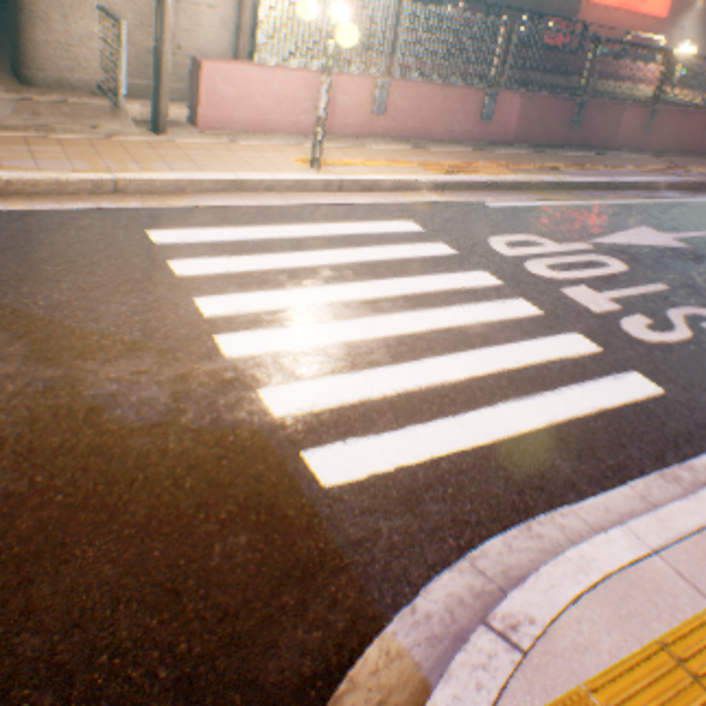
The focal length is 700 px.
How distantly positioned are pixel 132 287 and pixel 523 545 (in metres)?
3.87

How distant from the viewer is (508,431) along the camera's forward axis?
16.3ft

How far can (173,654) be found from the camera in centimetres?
328

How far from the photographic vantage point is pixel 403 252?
25.3ft

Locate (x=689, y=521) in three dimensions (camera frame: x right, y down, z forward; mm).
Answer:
(1971, 964, 4014)

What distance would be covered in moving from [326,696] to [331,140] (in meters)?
9.04

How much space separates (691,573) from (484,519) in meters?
1.14

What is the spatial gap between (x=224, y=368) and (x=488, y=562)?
2.36 m

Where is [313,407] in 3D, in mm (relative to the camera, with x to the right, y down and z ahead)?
(-232, 340, 4943)

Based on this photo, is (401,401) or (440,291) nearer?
(401,401)

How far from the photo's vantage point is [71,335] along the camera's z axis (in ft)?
17.6

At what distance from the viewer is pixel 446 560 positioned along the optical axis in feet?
12.7

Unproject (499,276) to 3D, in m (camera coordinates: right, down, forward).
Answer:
(1.63, -0.86, 7.48)

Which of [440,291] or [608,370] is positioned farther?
[440,291]

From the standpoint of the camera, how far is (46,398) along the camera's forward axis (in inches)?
185

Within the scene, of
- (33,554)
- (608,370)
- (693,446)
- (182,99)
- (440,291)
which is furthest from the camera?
(182,99)

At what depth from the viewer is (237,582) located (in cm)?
363

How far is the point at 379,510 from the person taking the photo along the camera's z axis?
4149 mm

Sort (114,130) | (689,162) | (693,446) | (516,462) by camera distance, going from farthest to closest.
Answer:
(689,162) > (114,130) > (693,446) > (516,462)

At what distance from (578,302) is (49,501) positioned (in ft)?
17.0

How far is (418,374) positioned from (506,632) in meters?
2.48

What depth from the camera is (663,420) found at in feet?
17.5

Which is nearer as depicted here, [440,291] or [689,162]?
[440,291]
